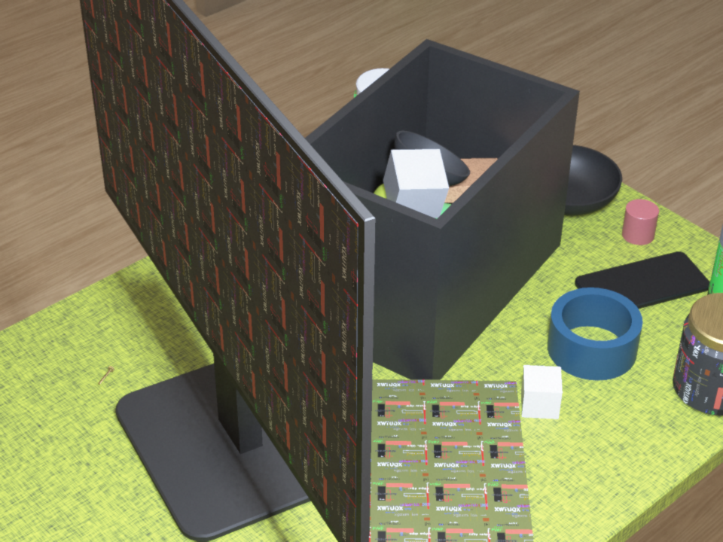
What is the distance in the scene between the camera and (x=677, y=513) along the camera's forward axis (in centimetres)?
232.5

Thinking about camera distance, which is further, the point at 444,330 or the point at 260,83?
the point at 260,83

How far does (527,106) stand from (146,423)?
558 millimetres

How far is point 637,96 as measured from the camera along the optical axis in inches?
129.29

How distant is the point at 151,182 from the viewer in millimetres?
1390

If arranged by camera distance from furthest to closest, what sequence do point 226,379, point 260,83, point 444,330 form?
point 260,83, point 444,330, point 226,379

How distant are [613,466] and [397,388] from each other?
0.239m

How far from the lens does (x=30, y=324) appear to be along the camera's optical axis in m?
1.604

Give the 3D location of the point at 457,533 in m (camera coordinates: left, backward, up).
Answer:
(-0.092, -1.357, -0.251)

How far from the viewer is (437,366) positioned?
4.980 ft

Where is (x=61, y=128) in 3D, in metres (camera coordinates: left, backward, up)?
(0.669, -3.166, 0.318)

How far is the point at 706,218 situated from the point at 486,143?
1.369 meters

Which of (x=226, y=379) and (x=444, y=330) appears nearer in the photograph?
(x=226, y=379)

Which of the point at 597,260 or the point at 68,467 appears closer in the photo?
the point at 68,467

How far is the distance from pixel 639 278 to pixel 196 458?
1.867 feet

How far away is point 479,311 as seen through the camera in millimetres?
1565

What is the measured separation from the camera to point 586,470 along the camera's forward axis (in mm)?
1441

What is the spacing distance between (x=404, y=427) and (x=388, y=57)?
2.057m

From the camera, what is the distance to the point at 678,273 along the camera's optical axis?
1668 mm

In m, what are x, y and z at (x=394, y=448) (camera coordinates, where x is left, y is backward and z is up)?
(-0.033, -1.441, -0.180)

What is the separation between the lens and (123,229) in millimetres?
2887

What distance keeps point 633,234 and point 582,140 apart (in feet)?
4.796

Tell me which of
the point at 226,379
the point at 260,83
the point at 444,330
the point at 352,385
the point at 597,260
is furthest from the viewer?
the point at 260,83
